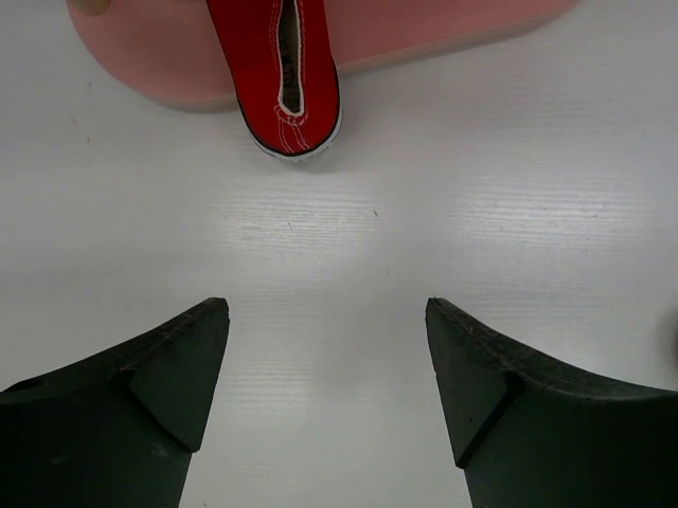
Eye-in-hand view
Estimate the distance from the camera to the point at <348, 318>. Use cm. Format: JSON -> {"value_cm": 30.9}
Is the point at <418, 385> more than 50 centimetres from where the picture was taken? Format: JSON -> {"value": false}
What's the depth of the point at <206, 481> in this frame (cm)? Format: JSON -> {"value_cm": 32.0}
What distance is the point at <298, 485> from the camera at (cm)? Format: JSON -> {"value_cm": 31.5}
Would the point at <34, 145> be more than 20 centimetres from the camera in this shot? Format: JSON -> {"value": true}
What's the z-distance of the point at <459, 207> from the camera (cm)? Format: JSON -> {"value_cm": 30.1}
How far is the point at <116, 337> from me, looking through this camera (cm)? Format: JSON -> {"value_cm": 32.2}
Calculate the distance from the point at <348, 318> to the point at <418, 385>. Use cm. Format: JSON -> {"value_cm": 7.3}
